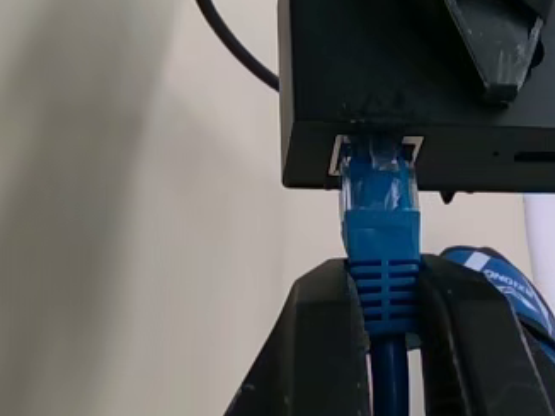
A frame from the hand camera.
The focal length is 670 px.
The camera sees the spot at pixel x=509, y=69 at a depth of 0.094 metres.
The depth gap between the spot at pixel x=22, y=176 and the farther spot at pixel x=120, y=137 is 0.040 metres.
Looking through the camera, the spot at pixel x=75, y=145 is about 0.218 metres away.
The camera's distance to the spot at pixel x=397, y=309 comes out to 0.088 metres.
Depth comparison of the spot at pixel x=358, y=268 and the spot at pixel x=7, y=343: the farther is the spot at pixel x=7, y=343.
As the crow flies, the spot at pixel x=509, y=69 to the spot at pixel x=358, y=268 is 0.036 metres.
